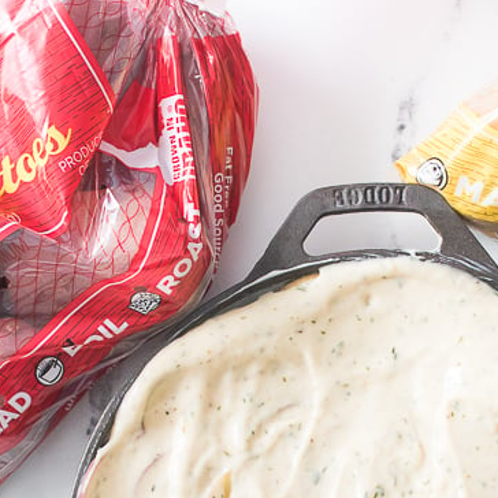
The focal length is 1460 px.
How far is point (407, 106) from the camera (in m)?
0.754
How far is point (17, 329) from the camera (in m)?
0.669
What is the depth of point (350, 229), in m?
0.746
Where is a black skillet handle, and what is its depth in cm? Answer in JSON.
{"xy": [370, 203], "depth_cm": 69.4}
